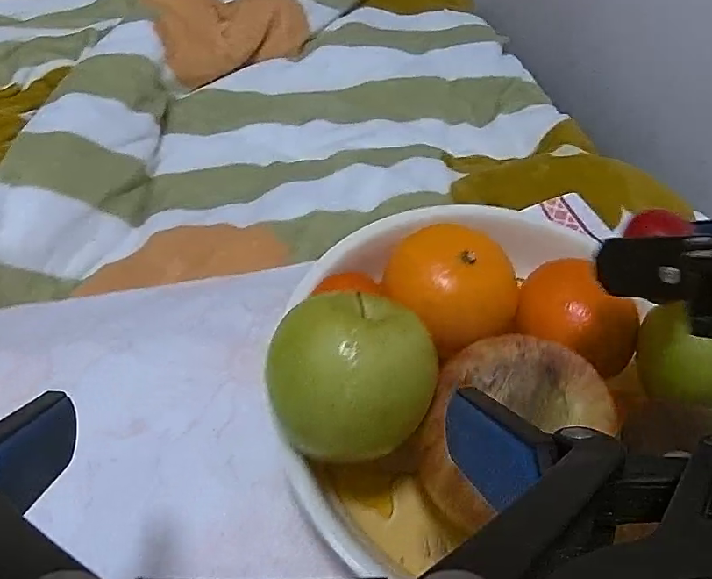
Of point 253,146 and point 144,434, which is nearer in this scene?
point 144,434

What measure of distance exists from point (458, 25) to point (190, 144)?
1.447 ft

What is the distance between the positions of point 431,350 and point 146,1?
71.1 centimetres

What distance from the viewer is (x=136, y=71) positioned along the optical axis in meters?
0.643

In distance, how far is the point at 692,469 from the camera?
0.091 metres

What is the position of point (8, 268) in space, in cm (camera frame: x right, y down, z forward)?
(-27.6, -1.4, 47.3)

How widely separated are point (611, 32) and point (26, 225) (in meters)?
0.810

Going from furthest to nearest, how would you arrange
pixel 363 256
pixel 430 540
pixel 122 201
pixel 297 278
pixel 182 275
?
pixel 122 201
pixel 182 275
pixel 297 278
pixel 363 256
pixel 430 540

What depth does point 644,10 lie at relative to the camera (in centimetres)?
78.1

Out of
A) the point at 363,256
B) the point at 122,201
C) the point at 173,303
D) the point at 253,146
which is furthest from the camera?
the point at 253,146

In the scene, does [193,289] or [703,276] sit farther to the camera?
[193,289]

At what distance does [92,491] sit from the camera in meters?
0.222

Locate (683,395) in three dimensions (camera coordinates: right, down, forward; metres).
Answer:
(0.130, 0.042, 0.234)

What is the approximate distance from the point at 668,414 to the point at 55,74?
2.331 ft

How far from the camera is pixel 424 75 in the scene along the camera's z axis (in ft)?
2.533

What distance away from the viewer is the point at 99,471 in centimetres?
22.8

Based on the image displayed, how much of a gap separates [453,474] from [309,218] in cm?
36.4

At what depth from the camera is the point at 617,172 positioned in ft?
1.798

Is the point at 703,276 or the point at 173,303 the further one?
the point at 173,303

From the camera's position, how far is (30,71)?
667mm

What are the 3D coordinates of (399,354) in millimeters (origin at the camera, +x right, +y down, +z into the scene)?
(13, 20, 200)

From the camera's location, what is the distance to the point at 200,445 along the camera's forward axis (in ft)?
0.801

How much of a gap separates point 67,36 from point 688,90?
2.614 ft
